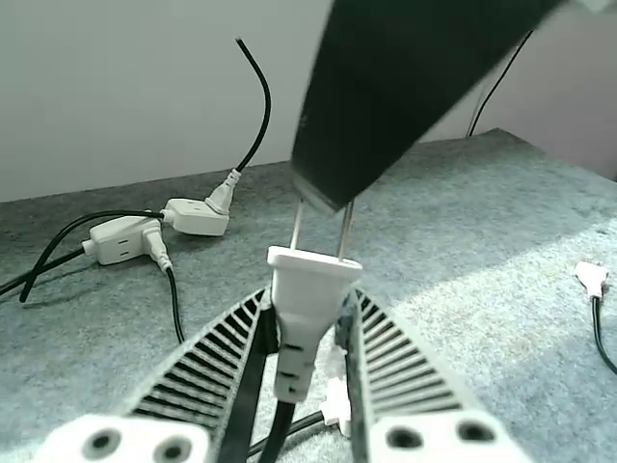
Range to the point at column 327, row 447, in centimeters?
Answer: 22.5
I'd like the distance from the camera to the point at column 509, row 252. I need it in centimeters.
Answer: 41.0
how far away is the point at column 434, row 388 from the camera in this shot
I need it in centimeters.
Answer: 8.6
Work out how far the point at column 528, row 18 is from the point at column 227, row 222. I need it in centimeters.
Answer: 34.9
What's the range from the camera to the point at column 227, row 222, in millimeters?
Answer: 382
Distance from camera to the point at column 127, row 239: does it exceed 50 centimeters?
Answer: nope
